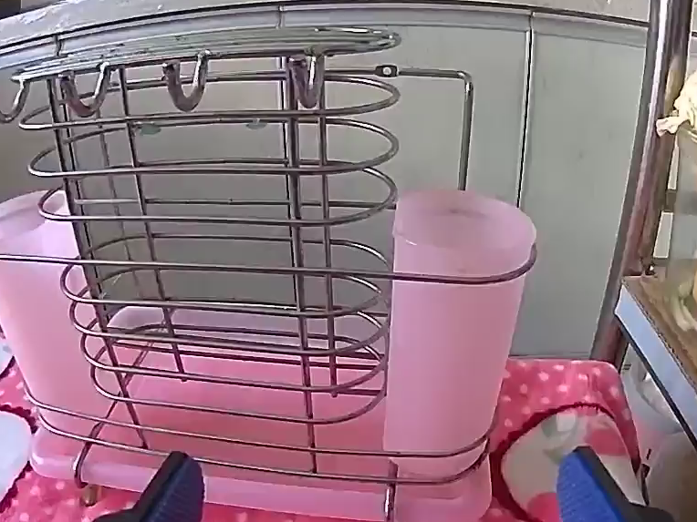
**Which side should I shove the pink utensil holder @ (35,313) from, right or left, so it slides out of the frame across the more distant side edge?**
Left.

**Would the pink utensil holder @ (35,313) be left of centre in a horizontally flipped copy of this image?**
No.

